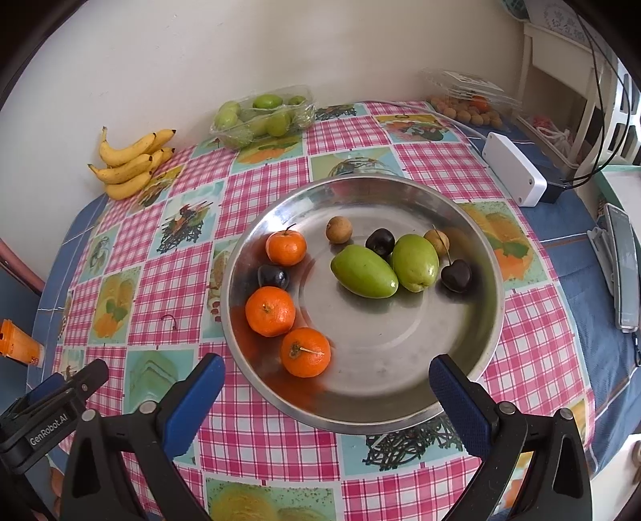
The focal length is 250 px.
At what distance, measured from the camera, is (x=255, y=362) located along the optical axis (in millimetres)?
172

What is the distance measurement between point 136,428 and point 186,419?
0.066ft

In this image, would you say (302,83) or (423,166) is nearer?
(423,166)

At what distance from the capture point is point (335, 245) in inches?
9.49

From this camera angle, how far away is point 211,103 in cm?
37.7

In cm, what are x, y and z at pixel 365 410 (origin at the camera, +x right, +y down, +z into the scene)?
(2.8, 8.8, 15.3)

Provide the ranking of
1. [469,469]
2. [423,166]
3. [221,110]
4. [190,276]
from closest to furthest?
1. [469,469]
2. [190,276]
3. [423,166]
4. [221,110]

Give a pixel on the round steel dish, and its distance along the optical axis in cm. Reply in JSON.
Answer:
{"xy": [473, 256], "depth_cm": 19.1}

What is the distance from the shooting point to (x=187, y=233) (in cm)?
29.3

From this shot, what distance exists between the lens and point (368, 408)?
155 mm

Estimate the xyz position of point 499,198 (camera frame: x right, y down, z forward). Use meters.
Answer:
(0.222, -0.107, 0.242)

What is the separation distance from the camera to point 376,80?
369mm

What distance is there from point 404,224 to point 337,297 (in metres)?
0.104

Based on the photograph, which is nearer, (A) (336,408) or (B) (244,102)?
(A) (336,408)

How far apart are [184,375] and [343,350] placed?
0.507ft

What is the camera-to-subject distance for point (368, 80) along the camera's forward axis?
14.57 inches

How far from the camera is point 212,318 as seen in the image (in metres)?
0.225

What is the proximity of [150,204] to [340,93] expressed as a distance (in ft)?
1.406
